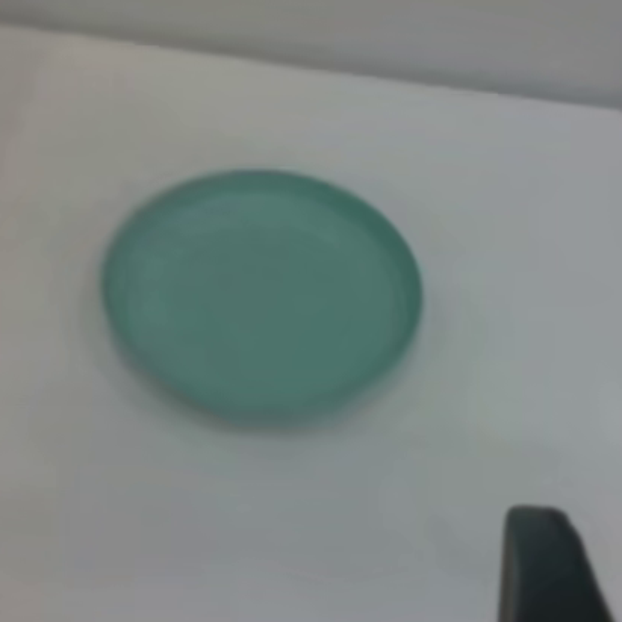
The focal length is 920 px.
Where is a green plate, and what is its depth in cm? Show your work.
Position in the image: (264, 295)
Opposite edges: (103, 295), (421, 295)
Apparent span = 421 − 103 = 318 px
Real span ≈ 20.6 cm
Distance from the camera = focal length × real span / apparent span = 920 × 20.6 / 318 = 59.6 cm
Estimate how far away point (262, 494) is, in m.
0.522
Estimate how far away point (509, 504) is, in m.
0.533
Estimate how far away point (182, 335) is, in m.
0.579
